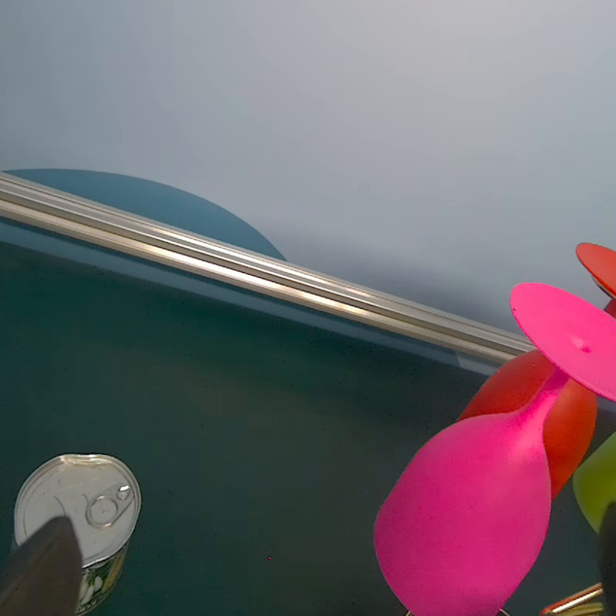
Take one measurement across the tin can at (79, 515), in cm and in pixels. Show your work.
Physical span ≈ 7.6 cm
Endpoints: (39, 468), (121, 564)
Span in pixels = sqrt((121 - 39)^2 + (564 - 468)^2) = 126 px
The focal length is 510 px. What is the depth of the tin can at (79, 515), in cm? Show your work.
Distance = focal length * physical span / span in pixels = 510 * 7.6 / 126 = 30.8 cm
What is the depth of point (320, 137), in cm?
54.0
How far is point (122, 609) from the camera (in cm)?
33.9
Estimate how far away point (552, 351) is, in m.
0.206
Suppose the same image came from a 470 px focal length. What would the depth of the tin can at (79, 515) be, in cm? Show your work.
Distance = focal length * physical span / span in pixels = 470 * 7.6 / 126 = 28.3 cm
